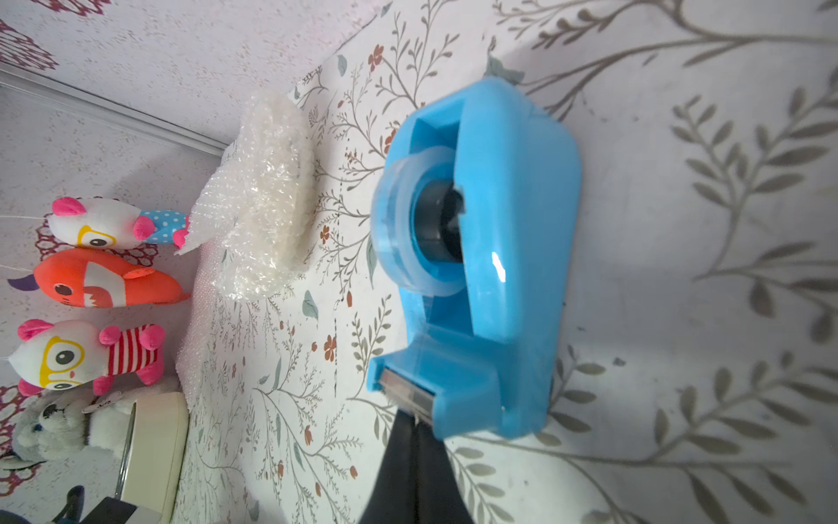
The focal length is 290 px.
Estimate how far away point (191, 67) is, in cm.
41.3
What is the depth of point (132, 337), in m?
0.572
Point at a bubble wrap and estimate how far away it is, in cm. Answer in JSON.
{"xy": [254, 206], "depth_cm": 23.2}
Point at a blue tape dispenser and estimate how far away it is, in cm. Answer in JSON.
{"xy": [475, 199], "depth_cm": 7.8}
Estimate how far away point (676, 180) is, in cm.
8.0
